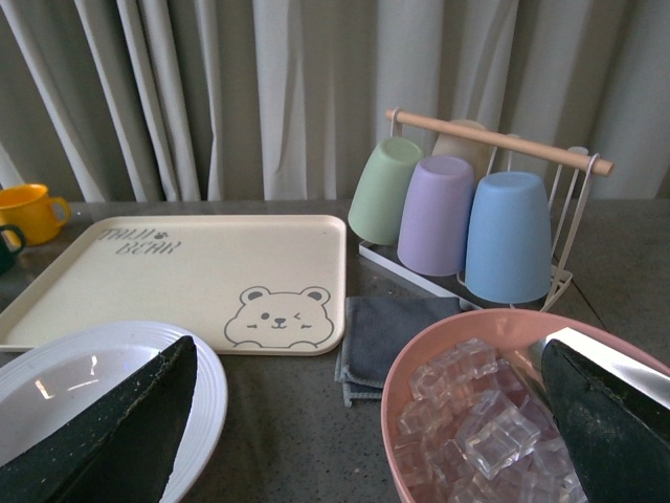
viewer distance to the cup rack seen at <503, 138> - 0.43 m
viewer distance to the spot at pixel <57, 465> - 0.06 m
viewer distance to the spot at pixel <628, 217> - 0.63 m
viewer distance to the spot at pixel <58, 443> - 0.07 m
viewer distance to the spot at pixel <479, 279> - 0.39 m
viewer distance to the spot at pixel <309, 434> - 0.34 m
